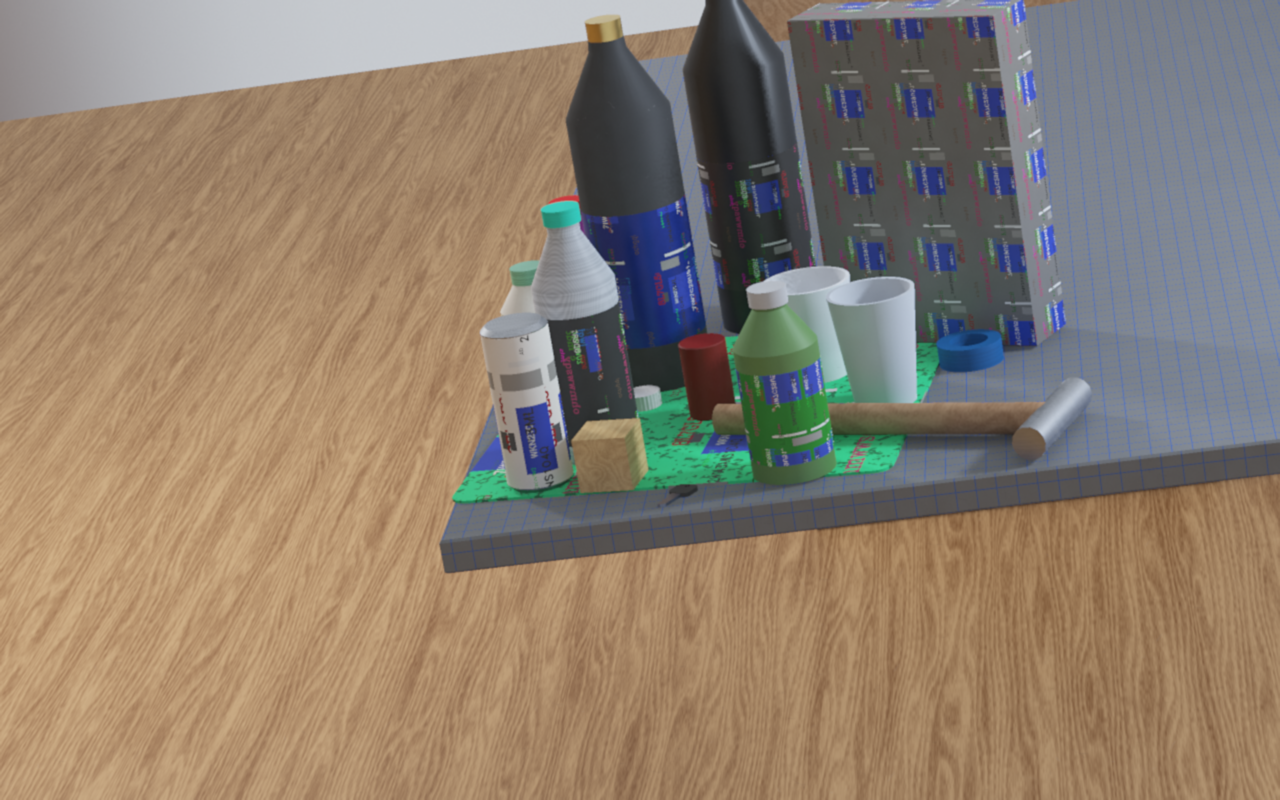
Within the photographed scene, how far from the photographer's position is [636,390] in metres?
3.07

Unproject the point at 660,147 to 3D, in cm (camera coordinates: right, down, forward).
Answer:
(1.7, -20.7, 303.9)

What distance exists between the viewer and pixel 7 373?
232.17 inches

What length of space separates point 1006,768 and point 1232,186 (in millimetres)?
755

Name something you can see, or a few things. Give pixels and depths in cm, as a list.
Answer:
- cylinder (706, 374): 298.6 cm
- key (678, 493): 284.2 cm

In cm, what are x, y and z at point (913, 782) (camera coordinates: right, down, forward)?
(28.5, 39.9, 386.8)

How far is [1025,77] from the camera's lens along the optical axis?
9.880 ft

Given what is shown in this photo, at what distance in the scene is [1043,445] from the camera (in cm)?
277.9

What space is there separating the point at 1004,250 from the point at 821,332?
164 mm

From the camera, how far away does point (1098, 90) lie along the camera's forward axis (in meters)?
3.83

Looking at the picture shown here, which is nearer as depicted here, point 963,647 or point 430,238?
point 963,647

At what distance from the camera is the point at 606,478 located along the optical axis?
287.2 cm

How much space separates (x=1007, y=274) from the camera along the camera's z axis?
3.04 meters

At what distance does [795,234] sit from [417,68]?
444.3 centimetres

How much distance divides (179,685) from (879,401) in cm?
173.2

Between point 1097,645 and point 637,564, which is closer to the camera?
point 1097,645

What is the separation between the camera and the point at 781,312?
2.80 metres

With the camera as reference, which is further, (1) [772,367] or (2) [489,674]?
(2) [489,674]
